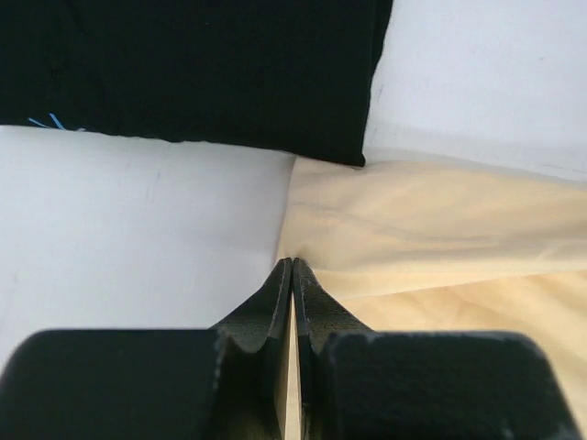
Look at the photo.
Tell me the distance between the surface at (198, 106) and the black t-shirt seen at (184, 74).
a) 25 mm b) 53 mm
a

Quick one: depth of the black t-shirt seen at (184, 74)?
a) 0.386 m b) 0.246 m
b

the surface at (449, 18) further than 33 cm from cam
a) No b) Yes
a

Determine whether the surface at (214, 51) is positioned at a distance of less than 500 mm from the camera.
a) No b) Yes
b

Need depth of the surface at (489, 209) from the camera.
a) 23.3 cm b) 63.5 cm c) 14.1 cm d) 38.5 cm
a

